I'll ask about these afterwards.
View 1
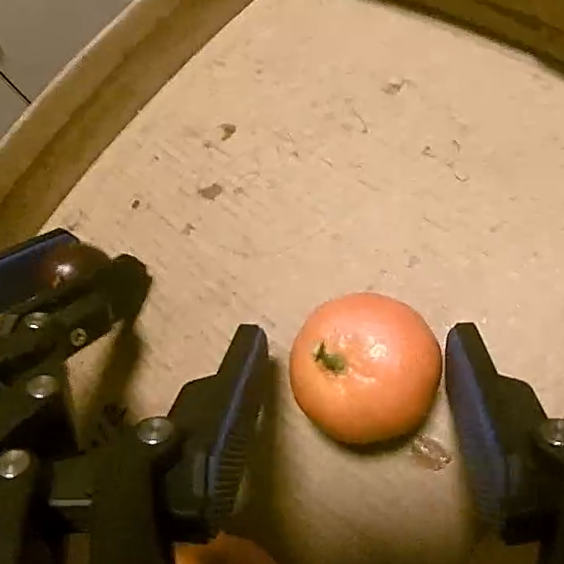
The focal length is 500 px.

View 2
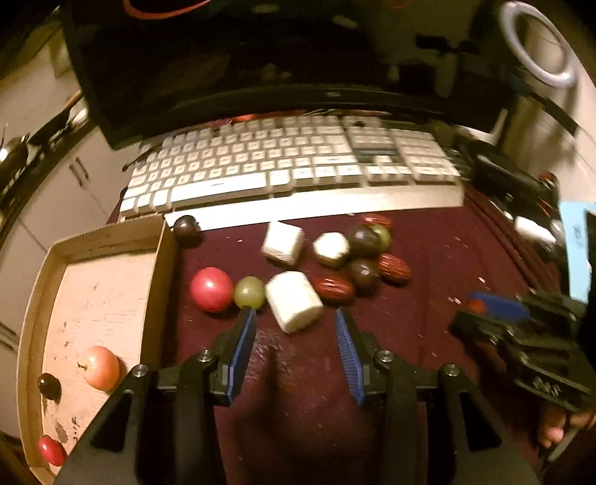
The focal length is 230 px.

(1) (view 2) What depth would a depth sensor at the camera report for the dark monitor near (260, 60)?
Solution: Estimated at 20.7 centimetres.
